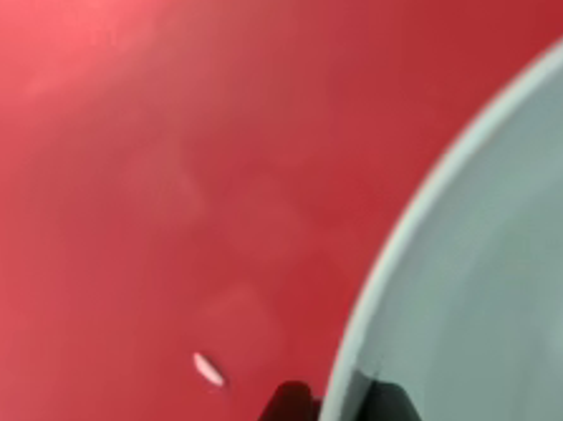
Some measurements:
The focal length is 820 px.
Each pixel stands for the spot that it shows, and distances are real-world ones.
> What's the as-the-crow-flies distance from the spot at (x=402, y=13) to the spot at (x=188, y=89)? No need to be exact.
~4 centimetres.
> Is the spot at (x=331, y=351) less than 20 centimetres out from the lens? Write 1 for yes and 0 for no.
1
> Let me know the depth of the spot at (x=188, y=89). No need to be exact.
~13 centimetres.
> Is the spot at (x=51, y=386) less than 8 centimetres away from where the picture was taken? Write 1 for yes and 0 for no.
0
> Distance of the spot at (x=402, y=13) from the lens? No need to be exact.
~12 centimetres.
> distance from camera to the spot at (x=64, y=313)? No need to be exact.
~14 centimetres.
